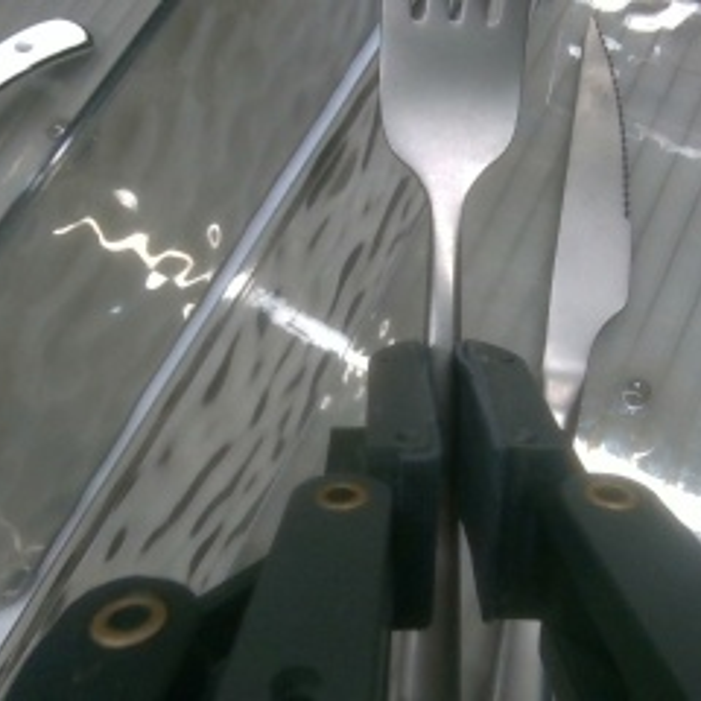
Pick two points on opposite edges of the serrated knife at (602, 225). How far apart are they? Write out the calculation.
Physical span ≈ 1.9 cm
Opposite edges: (561, 221), (628, 228)
Span in pixels = sqrt((628 - 561)^2 + (228 - 221)^2) = 67 px
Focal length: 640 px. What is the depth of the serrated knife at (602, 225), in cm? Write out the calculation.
Distance = focal length * physical span / span in pixels = 640 * 1.9 / 67 = 18.1 cm
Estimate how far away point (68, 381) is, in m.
0.14
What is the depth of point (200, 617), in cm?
5.8
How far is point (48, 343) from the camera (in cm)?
13.1
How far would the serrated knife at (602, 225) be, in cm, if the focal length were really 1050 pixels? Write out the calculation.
Distance = focal length * physical span / span in pixels = 1050 * 1.9 / 67 = 29.8 cm
